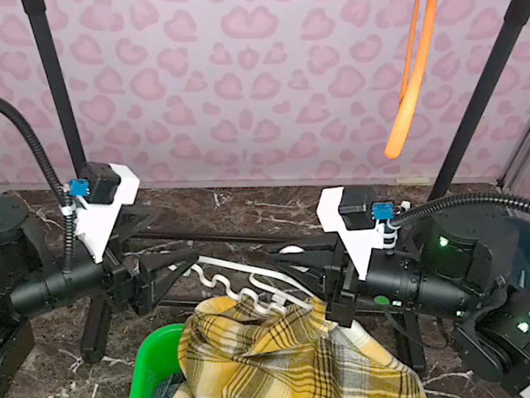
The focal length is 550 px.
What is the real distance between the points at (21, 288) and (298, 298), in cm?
31.4
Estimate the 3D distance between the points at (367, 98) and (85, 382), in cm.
76.6
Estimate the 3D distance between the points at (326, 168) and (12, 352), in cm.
93.6
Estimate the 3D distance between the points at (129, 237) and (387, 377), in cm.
33.6
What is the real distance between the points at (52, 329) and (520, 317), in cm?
78.7
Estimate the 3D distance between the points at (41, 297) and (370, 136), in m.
0.87
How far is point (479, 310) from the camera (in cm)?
48.9
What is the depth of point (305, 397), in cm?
71.9
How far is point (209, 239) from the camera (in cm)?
115.4
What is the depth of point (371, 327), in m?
1.00
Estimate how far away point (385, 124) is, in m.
1.17
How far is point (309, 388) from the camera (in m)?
0.71
